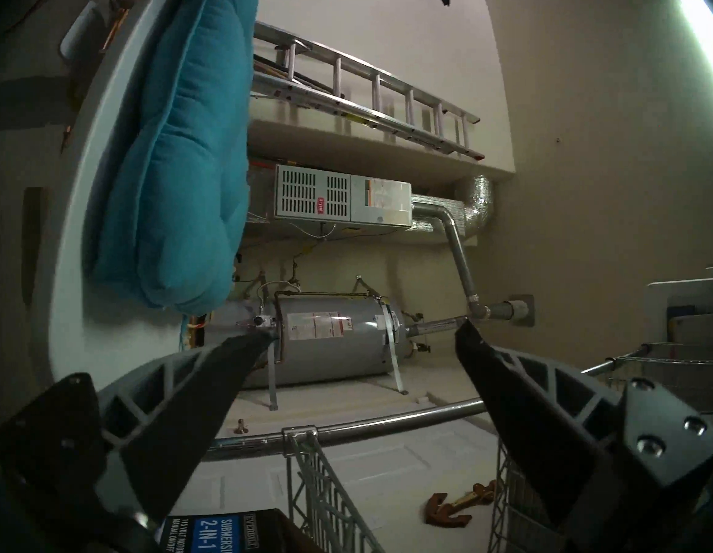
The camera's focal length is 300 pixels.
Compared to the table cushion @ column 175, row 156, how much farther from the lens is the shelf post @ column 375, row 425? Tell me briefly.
Roughly 0.17 m farther from the camera.
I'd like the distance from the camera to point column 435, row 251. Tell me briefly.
Roughly 3.04 m.
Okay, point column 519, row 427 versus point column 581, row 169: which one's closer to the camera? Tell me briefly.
Point column 519, row 427 sits closer.
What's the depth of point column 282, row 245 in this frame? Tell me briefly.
Roughly 2.47 m from the viewpoint.
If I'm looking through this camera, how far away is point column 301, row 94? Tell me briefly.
That's 1.58 m.
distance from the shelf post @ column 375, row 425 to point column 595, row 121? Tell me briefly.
Around 2.64 m.
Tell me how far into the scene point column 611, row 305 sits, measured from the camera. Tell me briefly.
Maybe 1.82 m.
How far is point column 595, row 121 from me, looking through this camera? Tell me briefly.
That's 1.85 m.
